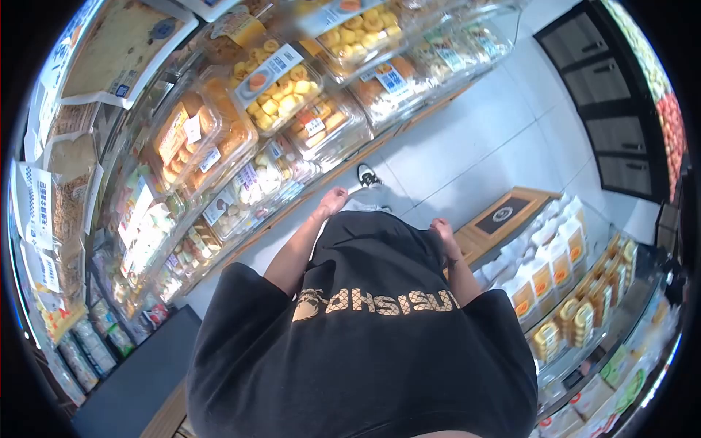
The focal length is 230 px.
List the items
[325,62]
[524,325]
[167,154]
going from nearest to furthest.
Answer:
[167,154] < [325,62] < [524,325]

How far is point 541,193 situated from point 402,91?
977 millimetres

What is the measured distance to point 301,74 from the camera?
0.360m

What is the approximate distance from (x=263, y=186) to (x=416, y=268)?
420 mm

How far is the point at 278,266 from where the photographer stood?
15.11 inches

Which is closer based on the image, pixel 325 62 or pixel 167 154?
pixel 167 154

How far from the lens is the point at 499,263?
0.761 metres

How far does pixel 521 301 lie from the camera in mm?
623

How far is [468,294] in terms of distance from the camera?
428 millimetres

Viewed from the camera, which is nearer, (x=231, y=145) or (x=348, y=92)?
(x=231, y=145)

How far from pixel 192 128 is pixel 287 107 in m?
0.188

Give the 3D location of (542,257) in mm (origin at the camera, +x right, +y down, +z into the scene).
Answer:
(693, 128, 615)

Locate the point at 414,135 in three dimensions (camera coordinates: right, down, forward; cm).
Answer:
(34.3, -50.5, 120.2)

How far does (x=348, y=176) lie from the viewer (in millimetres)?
1280

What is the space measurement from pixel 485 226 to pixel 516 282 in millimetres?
549

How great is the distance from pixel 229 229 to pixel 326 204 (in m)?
0.360

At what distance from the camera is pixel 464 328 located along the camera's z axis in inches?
9.31

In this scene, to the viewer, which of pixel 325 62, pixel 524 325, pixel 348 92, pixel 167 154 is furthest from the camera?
pixel 524 325

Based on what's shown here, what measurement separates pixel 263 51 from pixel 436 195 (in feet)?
3.956

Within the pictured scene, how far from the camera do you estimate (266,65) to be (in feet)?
1.120

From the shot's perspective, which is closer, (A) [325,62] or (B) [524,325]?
(A) [325,62]

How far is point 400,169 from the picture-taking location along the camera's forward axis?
4.204ft

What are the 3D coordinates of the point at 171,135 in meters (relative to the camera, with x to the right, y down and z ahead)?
(-0.307, -0.147, 0.262)
